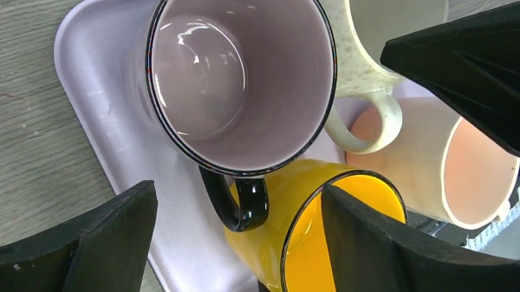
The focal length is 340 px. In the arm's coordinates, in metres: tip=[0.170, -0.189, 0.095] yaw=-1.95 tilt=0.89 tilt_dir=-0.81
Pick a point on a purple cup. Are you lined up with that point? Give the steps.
Purple cup: pixel (238, 71)
Where the gripper would land, going straight down: (200, 173)
Offset right in the image: about 0.035 m
Offset up in the image: about 0.061 m
Image right, in the arm's axes = (cos(yaw), sin(yaw)) = (cos(-1.95), sin(-1.95)) = (-0.370, -0.929)
Image up, in the arm's axes = (-sin(yaw), cos(yaw)) = (0.929, -0.370)
Move = offset right * image right + offset up * image up = 0.035 * (-0.370, -0.929) + 0.061 * (0.929, -0.370) = (0.044, -0.055) m
Goal = tip + move = (0.170, -0.189) + (0.044, -0.055) = (0.214, -0.244) m
Distance to move = sqrt(0.044^2 + (-0.055)^2) = 0.070 m
Lined up (within 0.02 m)? 0.070 >= 0.02, so no
